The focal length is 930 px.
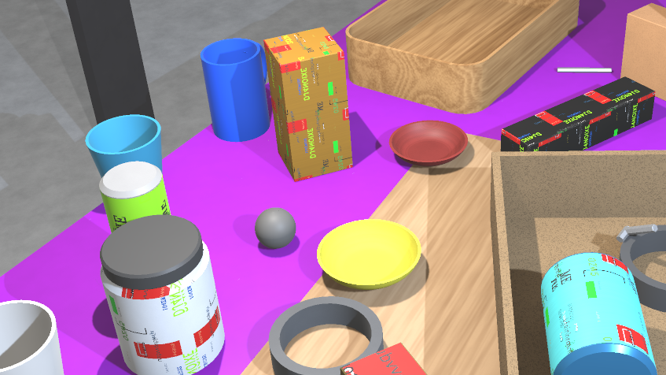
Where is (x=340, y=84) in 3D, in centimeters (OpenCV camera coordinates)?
(0.8, -10.5, 95.2)

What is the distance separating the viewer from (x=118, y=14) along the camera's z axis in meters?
2.134

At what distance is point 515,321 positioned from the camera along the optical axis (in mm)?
794

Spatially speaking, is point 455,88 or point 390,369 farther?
point 455,88

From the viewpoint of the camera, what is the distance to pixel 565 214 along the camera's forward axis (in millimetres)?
905

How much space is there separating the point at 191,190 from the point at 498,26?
507 mm

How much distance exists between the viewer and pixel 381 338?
0.761m

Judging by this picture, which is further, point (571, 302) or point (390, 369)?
point (571, 302)

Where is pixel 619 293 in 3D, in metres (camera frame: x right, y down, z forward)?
(0.216, 0.080, 0.705)

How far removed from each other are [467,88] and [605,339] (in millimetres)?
463

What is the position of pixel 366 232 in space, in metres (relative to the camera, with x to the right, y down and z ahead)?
(0.032, 0.043, 0.895)

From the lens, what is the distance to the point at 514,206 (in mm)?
905

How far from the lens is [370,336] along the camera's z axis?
78.2 cm

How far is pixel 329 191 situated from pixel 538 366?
0.317 meters

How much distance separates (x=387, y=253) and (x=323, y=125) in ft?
0.547

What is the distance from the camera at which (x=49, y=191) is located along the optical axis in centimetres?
218.8

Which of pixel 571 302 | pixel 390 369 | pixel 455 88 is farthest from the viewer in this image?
pixel 455 88

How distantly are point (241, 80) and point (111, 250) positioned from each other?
1.140ft

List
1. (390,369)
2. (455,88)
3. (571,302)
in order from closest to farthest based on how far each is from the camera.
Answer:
(390,369)
(571,302)
(455,88)

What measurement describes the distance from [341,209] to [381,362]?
0.431 metres

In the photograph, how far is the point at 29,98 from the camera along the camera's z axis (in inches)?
101.64

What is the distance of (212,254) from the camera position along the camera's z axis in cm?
90.7
